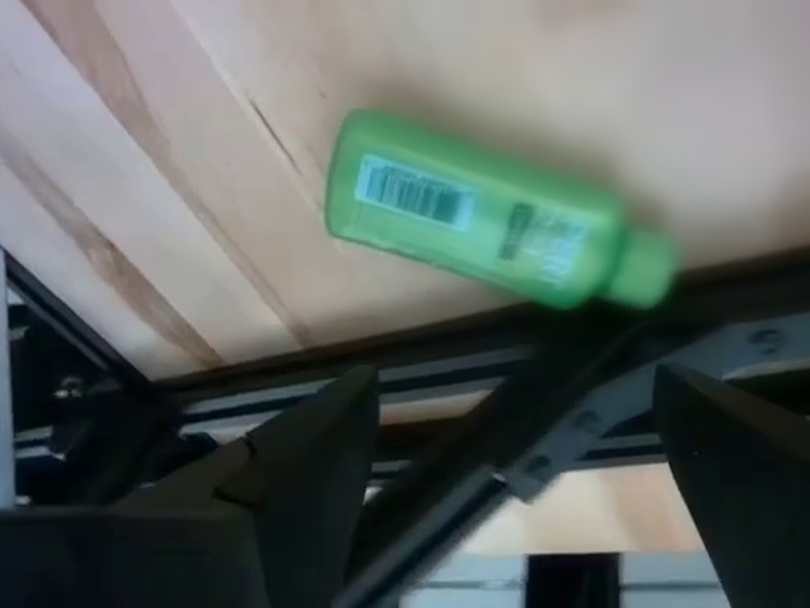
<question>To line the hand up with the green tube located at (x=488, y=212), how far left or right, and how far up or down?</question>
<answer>Left 0.007 m, up 0.026 m.</answer>
